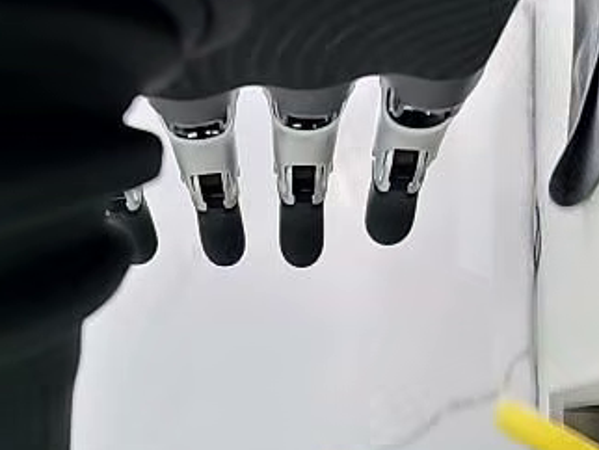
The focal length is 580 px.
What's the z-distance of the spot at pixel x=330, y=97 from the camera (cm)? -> 13.5 cm.
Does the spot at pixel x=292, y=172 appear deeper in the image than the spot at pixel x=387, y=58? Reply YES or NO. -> YES.
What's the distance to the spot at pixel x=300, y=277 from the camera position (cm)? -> 94.3 cm.
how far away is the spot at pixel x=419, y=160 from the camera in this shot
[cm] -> 17.6 cm.
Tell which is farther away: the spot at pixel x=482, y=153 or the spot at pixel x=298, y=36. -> The spot at pixel x=482, y=153.
